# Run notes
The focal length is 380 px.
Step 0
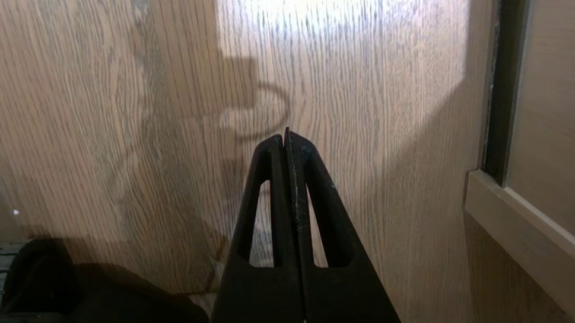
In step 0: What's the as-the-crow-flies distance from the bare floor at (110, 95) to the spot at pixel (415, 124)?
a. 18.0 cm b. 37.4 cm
b
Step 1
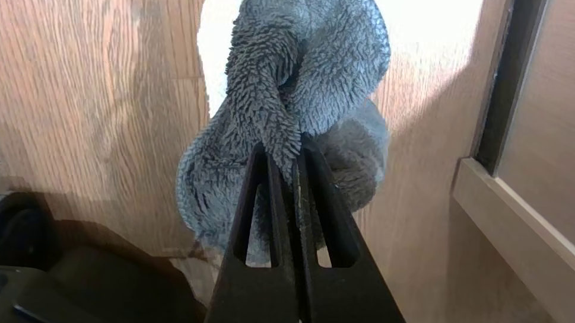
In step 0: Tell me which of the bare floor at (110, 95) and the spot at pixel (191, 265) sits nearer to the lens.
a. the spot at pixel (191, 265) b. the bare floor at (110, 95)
b
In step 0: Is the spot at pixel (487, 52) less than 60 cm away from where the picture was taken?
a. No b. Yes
b
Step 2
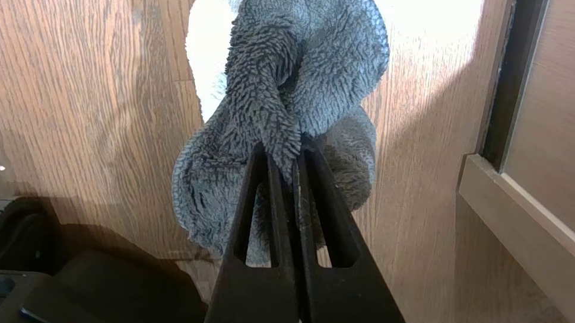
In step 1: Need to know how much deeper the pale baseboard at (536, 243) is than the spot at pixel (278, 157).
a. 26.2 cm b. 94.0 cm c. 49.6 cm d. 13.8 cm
a
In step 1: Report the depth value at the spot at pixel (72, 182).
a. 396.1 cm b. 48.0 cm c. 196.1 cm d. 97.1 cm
b
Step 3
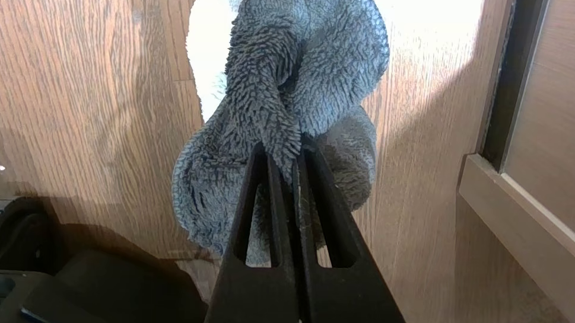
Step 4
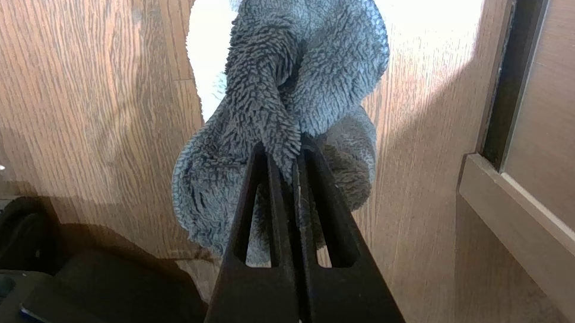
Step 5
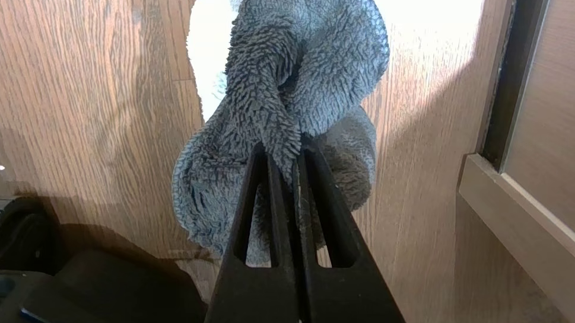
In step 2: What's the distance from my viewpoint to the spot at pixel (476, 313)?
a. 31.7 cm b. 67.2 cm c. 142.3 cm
b
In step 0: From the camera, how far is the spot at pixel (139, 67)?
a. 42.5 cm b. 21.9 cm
a
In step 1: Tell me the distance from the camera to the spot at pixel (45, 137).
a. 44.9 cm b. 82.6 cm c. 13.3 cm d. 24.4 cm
a
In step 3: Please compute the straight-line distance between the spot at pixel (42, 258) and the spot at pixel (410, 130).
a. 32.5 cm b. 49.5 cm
b
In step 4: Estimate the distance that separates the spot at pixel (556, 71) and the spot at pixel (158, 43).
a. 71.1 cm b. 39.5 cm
b
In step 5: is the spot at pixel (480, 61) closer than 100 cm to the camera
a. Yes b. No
a
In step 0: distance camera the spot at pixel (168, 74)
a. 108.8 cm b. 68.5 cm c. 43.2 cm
c
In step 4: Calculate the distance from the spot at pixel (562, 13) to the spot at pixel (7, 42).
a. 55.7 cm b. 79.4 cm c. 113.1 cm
a
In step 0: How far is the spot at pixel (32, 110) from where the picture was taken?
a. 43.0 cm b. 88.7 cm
a
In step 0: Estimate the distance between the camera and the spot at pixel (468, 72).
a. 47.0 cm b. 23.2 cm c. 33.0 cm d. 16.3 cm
a
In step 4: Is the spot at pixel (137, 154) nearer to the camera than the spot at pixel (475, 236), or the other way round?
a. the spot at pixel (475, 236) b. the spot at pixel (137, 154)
b
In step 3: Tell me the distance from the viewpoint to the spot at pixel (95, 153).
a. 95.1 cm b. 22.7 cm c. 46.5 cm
c
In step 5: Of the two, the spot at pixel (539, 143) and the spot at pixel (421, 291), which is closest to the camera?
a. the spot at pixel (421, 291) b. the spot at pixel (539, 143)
b
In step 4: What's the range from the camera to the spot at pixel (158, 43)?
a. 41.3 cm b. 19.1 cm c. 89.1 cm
a
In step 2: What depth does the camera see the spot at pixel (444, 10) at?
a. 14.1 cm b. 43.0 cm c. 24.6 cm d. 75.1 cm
b
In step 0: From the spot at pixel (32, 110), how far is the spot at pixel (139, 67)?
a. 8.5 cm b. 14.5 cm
b
